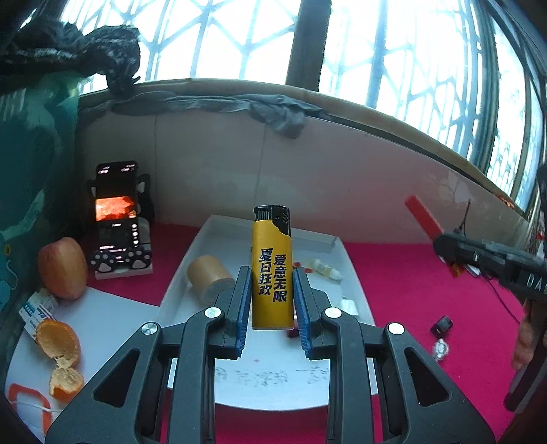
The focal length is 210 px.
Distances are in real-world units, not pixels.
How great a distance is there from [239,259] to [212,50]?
0.524 m

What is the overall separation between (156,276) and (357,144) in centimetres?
41.5

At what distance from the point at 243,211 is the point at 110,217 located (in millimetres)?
238

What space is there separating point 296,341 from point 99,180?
0.358 metres

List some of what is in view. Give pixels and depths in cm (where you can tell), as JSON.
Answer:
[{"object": "yellow lighter", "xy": [272, 269], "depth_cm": 11.7}, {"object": "tape roll", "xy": [209, 278], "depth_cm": 23.4}, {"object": "white tray", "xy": [356, 273]}]

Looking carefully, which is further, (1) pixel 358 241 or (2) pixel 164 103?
(1) pixel 358 241

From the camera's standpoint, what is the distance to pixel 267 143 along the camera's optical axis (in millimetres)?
341

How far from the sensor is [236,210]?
39.3 cm

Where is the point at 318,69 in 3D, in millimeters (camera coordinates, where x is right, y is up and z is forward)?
(107, 351, 378)

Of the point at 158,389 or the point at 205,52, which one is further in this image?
the point at 205,52

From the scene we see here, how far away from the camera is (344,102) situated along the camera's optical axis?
1.145 feet

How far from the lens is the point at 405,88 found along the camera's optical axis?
0.490 m

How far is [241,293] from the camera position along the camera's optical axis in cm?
9.2

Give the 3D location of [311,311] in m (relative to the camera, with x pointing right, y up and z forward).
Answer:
(0.016, -0.035, 0.080)

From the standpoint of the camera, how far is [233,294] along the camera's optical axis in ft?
0.300

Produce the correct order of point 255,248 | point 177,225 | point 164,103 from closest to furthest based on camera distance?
1. point 255,248
2. point 164,103
3. point 177,225

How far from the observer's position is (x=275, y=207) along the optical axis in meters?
0.136

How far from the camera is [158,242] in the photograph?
0.336 m
